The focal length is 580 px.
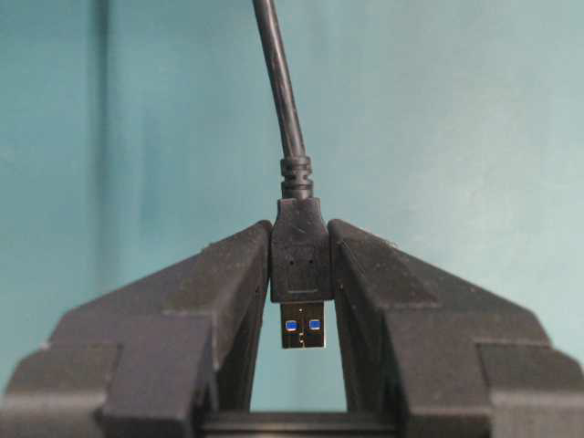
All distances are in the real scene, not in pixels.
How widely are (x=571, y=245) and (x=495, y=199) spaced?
4.7 cm

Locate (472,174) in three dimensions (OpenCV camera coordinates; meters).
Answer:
(0.082, -0.017, 0.248)

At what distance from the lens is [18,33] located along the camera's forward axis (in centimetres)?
19.8

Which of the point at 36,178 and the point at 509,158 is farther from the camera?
the point at 509,158

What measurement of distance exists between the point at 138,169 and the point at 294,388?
110 millimetres

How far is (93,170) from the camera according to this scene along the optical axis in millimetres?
211

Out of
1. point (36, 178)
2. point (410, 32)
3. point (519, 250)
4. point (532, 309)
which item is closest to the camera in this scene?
point (532, 309)

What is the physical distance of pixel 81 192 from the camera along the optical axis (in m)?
0.211

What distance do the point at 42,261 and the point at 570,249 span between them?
22.7cm

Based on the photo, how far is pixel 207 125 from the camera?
0.717ft

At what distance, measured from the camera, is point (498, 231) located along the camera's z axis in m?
0.256

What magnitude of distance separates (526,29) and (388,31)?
0.063 meters

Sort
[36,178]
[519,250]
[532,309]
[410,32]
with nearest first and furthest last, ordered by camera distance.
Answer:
[532,309], [36,178], [410,32], [519,250]

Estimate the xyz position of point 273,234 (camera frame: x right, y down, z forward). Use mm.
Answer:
(-2, 4, 134)

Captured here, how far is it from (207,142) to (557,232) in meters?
0.164

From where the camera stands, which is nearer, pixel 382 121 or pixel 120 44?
pixel 120 44

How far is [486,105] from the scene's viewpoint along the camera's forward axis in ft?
0.805

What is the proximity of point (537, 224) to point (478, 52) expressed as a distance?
0.081 m

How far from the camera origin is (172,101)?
0.703 ft

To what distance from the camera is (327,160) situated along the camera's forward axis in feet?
0.760

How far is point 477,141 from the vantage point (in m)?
0.247

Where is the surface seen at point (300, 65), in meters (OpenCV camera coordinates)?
(0.007, -0.058, 0.224)
